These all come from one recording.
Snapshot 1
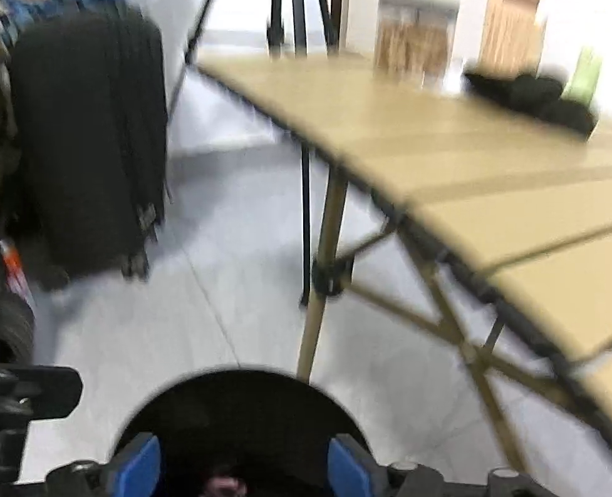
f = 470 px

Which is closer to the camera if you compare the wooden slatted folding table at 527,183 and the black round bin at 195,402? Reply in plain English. The wooden slatted folding table, by the look of it.
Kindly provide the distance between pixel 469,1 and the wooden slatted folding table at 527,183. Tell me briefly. Close to 2130 millimetres.
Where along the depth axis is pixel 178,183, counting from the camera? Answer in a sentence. Pixel 178,183 sits about 1280 millimetres away.
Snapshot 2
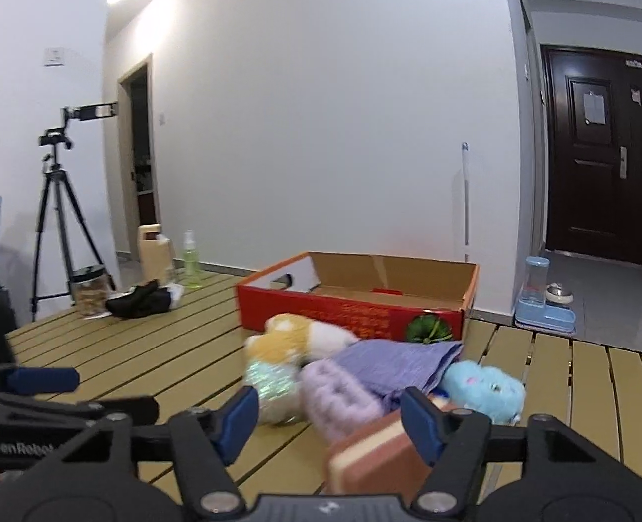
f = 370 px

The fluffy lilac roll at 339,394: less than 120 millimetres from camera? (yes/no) no
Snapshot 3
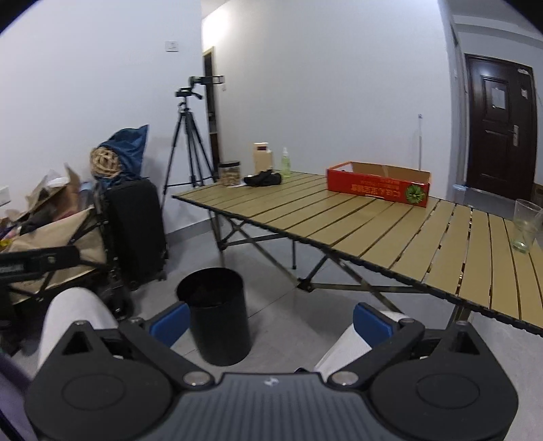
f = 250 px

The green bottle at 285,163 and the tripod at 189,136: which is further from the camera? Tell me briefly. the tripod
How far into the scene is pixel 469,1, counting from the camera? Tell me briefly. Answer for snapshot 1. 1932 millimetres.
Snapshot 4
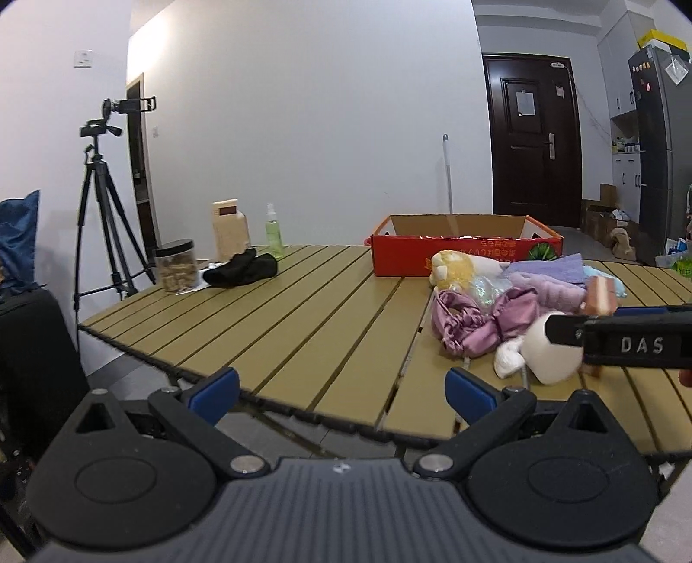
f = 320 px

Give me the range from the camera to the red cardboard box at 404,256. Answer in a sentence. It's 520 millimetres away.
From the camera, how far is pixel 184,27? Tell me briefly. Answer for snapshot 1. Depth: 1056 millimetres.
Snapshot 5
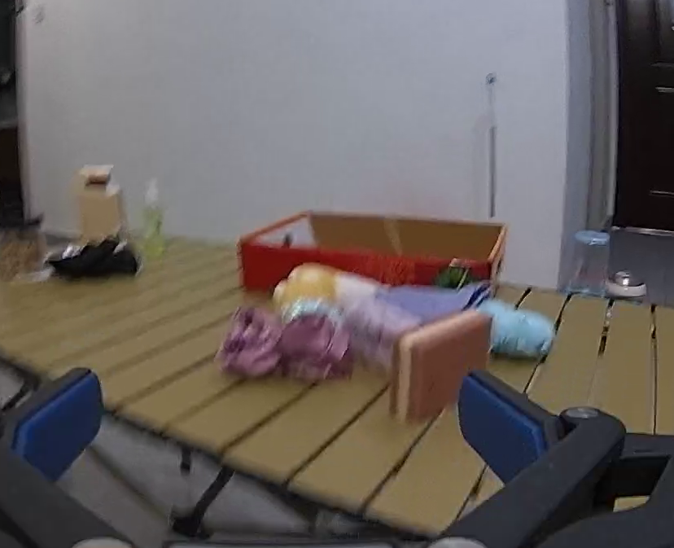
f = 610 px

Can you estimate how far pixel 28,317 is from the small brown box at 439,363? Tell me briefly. ~509 millimetres
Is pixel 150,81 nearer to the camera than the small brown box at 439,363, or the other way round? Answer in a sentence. The small brown box at 439,363 is the nearer one.
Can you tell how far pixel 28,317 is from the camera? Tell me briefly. Close to 685 millimetres.
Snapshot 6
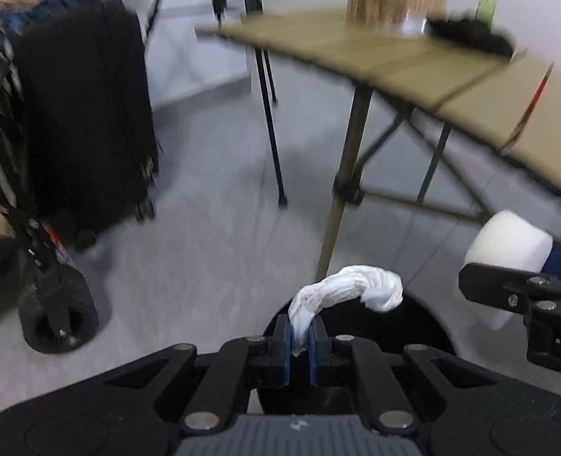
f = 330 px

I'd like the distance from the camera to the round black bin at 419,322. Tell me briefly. Approximately 353 millimetres.
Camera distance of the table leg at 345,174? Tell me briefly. Around 411 millimetres.
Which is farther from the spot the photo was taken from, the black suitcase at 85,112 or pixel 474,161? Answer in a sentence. Pixel 474,161 lies farther out.
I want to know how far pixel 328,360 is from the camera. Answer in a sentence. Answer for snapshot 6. I'd estimate 92 millimetres.
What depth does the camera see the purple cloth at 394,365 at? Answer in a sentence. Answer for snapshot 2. It's 331 millimetres away.
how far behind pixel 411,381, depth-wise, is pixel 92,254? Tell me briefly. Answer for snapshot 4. Around 715 millimetres, I think.
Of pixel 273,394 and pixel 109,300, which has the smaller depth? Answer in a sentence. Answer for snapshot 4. Pixel 273,394 is closer to the camera.
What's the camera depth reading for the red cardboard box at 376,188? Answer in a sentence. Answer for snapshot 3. The depth is 691 millimetres.
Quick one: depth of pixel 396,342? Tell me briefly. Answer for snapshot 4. Depth: 345 millimetres.
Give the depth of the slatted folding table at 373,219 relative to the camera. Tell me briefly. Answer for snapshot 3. Roughly 560 millimetres.
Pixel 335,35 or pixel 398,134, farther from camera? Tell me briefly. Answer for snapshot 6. pixel 398,134
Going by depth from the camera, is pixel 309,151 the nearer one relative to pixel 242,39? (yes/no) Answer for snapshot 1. yes
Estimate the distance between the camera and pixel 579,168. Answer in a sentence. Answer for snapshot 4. It's 2827 millimetres away.
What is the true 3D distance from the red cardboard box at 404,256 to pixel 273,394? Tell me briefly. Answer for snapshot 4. Around 329 millimetres.
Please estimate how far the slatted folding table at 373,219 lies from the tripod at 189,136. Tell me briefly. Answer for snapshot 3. Around 1124 millimetres.
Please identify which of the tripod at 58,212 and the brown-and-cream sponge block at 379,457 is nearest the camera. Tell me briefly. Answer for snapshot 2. Closer: the brown-and-cream sponge block
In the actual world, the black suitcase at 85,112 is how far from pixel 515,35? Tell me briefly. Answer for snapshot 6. Estimated: 1777 millimetres.
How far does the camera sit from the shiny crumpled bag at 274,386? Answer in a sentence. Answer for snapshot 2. The camera is 319 millimetres from the shiny crumpled bag at 274,386.
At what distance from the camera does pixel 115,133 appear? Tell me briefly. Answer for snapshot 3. Roughly 1085 millimetres from the viewpoint.
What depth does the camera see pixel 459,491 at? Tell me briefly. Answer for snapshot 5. About 382 millimetres.
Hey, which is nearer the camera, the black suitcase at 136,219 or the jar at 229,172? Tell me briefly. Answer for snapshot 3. Closer: the jar
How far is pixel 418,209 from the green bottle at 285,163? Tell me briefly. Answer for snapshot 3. About 587 millimetres.
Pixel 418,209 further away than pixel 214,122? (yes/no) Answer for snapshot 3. no
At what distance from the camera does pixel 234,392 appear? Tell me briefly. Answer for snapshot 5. Estimated at 523 millimetres.
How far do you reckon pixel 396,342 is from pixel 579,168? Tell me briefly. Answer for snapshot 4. About 3966 millimetres.
